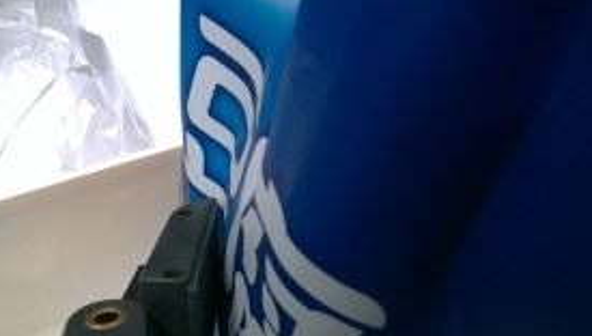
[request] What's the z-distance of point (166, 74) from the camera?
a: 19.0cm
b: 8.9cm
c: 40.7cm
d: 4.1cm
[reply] c
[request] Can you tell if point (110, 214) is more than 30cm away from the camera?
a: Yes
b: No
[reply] b
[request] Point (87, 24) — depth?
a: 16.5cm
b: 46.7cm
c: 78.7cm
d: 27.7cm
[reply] b
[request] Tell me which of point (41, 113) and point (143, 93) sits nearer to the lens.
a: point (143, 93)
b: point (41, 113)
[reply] b
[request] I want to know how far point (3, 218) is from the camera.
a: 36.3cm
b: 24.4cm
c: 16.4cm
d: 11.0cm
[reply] c
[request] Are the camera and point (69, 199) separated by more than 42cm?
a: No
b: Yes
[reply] a
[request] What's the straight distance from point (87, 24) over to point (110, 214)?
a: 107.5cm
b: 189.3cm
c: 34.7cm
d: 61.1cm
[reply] c
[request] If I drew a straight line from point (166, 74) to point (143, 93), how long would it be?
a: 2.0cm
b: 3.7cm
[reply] b
